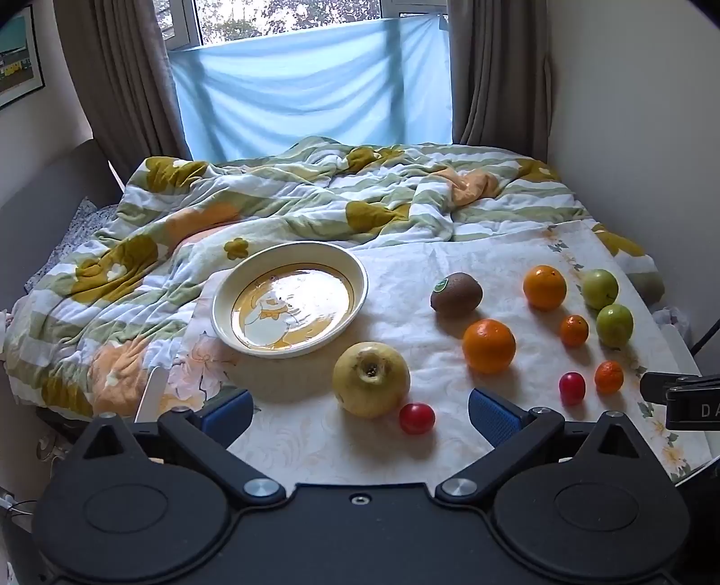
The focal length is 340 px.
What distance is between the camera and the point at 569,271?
1.382 ft

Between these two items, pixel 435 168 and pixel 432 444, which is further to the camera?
pixel 435 168

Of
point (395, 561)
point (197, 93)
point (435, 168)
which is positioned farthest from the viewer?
point (197, 93)

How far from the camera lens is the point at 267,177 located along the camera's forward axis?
0.957 metres

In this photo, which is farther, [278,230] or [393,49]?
[393,49]

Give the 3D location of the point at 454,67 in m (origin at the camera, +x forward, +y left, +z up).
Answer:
(1.097, -0.401, 1.047)

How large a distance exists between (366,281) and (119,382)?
0.608 metres

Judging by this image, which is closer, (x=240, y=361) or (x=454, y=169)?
(x=240, y=361)

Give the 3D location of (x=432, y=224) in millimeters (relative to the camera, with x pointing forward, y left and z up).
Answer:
(731, -165, 205)

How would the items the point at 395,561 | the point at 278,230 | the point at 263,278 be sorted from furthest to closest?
the point at 278,230 → the point at 263,278 → the point at 395,561

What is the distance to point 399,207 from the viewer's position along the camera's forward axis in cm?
90.6

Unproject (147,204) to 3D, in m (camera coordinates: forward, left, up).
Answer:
(0.937, 0.725, 0.375)

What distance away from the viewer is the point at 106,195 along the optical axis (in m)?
1.171

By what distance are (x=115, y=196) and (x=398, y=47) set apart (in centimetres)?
149.5

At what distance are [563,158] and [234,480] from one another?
152.3 cm

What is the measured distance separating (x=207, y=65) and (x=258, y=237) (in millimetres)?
1084

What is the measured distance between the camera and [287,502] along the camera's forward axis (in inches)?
2.27

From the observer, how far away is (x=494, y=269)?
0.435 m

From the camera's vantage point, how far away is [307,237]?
2.740ft

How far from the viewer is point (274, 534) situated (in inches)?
1.92

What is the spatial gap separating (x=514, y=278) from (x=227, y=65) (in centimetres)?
152.5

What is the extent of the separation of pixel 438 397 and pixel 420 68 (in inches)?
59.48

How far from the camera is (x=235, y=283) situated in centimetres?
43.1
